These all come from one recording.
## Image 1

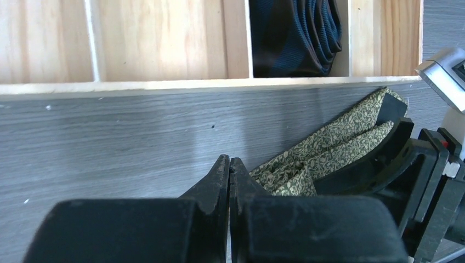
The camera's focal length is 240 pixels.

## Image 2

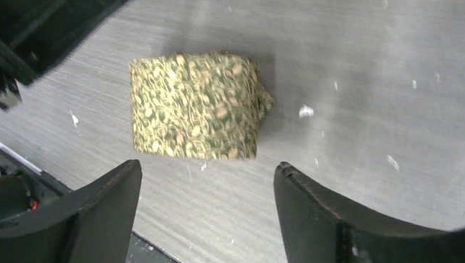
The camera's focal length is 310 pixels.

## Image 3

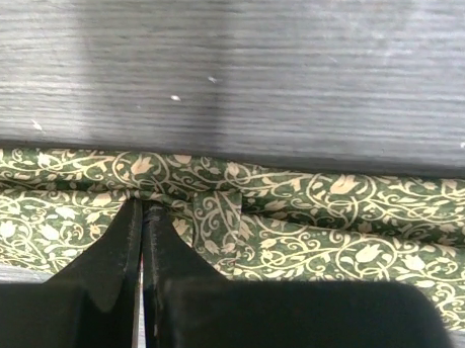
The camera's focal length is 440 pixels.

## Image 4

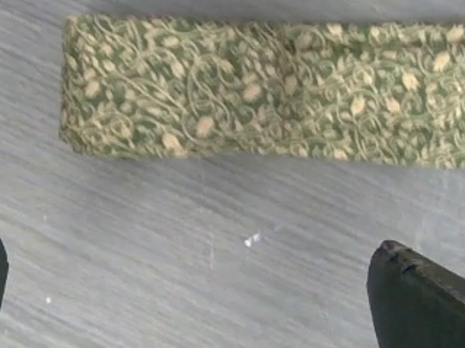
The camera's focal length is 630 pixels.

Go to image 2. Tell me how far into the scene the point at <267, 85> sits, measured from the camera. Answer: approx. 0.236 meters
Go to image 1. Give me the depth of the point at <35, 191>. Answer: approx. 0.178 meters
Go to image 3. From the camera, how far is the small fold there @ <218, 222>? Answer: approx. 0.130 meters
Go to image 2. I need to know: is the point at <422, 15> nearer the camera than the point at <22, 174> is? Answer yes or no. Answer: yes
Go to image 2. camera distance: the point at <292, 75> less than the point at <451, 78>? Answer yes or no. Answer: no
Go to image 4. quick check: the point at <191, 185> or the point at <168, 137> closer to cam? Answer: the point at <168, 137>
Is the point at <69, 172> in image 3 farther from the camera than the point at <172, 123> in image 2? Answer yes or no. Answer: no
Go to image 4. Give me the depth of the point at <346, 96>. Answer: approx. 0.252 meters
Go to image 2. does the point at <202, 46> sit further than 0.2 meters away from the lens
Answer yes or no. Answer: yes
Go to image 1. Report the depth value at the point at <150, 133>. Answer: approx. 0.207 meters
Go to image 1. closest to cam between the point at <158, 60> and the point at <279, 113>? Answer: the point at <158, 60>
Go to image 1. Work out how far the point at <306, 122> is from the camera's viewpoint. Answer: approx. 0.271 meters
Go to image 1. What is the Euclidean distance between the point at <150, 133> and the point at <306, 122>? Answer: approx. 0.170 meters
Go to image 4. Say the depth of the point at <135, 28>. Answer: approx. 0.214 meters
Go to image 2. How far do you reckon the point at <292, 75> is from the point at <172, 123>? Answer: approx. 0.091 meters
